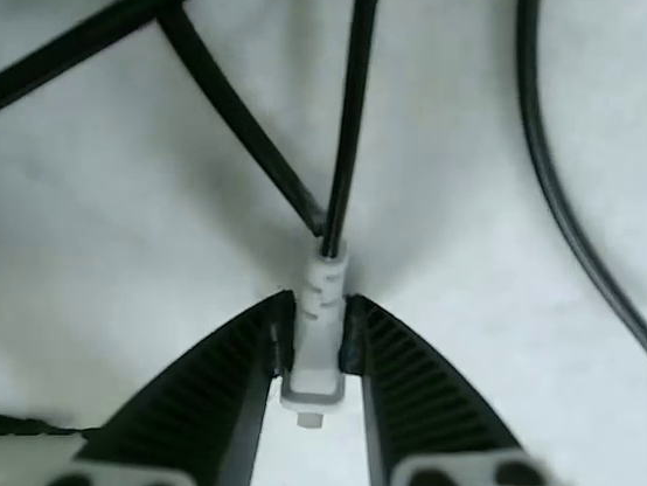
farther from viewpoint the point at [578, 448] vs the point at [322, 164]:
the point at [578, 448]
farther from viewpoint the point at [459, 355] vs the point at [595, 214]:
the point at [459, 355]
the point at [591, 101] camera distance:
3.6 inches
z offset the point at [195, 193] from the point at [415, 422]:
1.1 inches
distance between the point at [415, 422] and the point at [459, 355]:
1.9 inches
